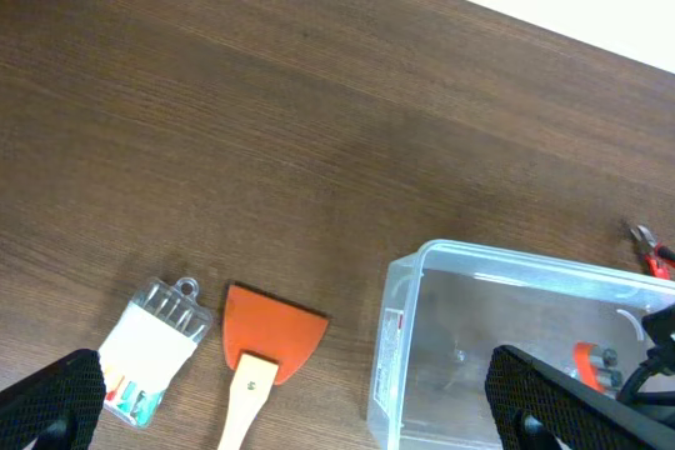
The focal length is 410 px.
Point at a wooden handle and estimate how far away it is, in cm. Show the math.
Position in the image: (254, 376)
Edge pixels: (229, 400), (258, 410)
Apparent size = √((258 − 229)² + (410 − 400)²) = 31 px
Actual size ≈ 2.7 cm
Distance = focal length × actual size / apparent size = 410 × 2.7 / 31 = 35.7 cm
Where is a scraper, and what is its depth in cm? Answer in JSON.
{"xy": [274, 331], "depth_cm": 37.0}
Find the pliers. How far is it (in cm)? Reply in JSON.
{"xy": [656, 254], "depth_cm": 43.4}
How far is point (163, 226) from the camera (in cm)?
38.1
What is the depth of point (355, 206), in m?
0.406
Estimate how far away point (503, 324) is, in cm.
40.7
